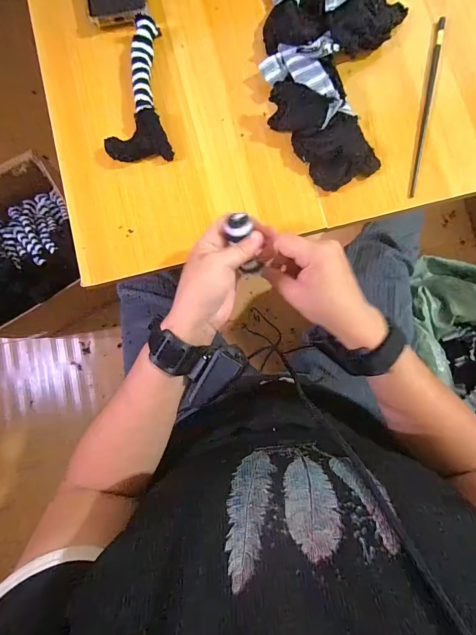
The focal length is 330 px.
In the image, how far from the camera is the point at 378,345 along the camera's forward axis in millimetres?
313

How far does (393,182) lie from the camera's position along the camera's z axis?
0.392m

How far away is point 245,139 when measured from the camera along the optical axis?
40.3cm

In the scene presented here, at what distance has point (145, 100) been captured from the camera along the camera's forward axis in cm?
39.0

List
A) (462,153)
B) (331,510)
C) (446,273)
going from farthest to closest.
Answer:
1. (446,273)
2. (462,153)
3. (331,510)

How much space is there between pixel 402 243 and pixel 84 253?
1.801ft

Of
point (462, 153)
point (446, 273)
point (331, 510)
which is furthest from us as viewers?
point (446, 273)

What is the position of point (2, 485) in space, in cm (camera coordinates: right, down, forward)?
(-59.3, 42.2, 83.1)

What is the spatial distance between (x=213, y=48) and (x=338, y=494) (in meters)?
0.508

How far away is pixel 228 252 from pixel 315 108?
211 mm

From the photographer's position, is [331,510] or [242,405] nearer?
[331,510]

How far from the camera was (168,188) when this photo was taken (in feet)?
1.316

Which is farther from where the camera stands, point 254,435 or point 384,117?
point 384,117

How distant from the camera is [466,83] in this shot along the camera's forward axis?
1.308 ft

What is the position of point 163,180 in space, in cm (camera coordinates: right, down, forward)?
(-9.1, -16.7, 40.3)

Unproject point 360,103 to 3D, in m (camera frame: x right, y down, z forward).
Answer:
(0.151, -0.262, 0.405)

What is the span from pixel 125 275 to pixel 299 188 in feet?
0.760

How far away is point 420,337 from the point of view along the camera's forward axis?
64.8 cm

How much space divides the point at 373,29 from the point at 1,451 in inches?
43.73

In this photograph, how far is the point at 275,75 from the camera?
1.289 ft

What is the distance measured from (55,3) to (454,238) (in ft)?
3.079

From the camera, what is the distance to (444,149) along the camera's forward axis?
394 mm
